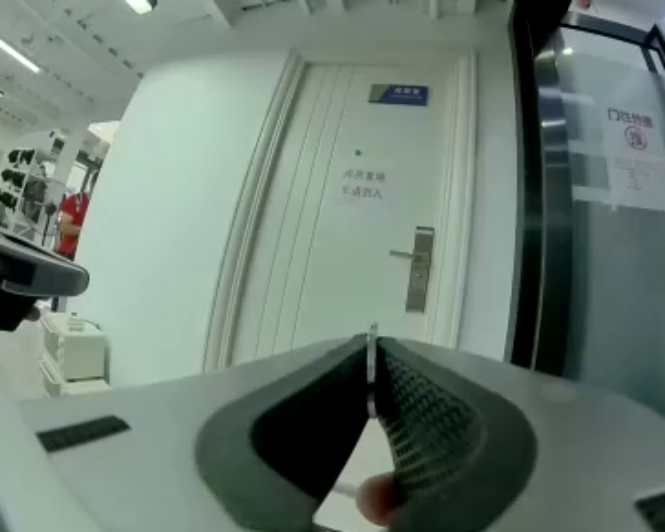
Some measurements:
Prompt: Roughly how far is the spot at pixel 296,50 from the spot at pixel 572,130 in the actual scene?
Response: 1567 millimeters

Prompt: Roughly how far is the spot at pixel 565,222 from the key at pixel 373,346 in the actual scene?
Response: 1024 millimeters

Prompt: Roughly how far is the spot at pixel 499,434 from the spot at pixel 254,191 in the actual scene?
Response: 1347 millimeters

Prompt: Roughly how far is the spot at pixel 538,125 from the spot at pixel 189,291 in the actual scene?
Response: 1716 millimeters

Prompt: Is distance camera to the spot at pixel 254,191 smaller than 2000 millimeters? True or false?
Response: true

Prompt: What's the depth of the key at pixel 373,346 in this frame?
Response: 108 millimeters

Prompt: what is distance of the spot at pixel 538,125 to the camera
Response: 840 millimeters

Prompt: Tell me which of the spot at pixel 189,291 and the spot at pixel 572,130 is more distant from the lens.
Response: the spot at pixel 189,291

